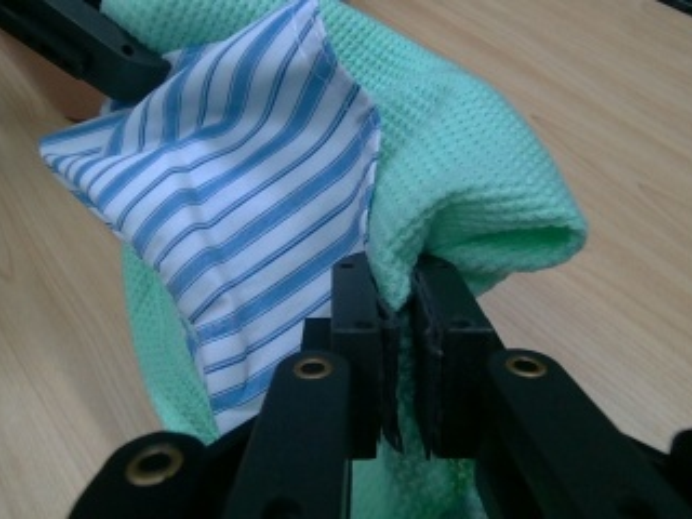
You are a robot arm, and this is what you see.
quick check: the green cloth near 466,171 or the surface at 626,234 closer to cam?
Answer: The green cloth near 466,171
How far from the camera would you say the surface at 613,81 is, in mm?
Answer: Approx. 318 mm
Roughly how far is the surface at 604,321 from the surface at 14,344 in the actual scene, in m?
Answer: Approx. 0.279 m
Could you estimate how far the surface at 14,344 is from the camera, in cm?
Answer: Approx. 21.8 cm
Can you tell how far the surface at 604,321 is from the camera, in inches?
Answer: Approx. 8.8 in
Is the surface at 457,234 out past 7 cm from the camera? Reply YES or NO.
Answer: YES
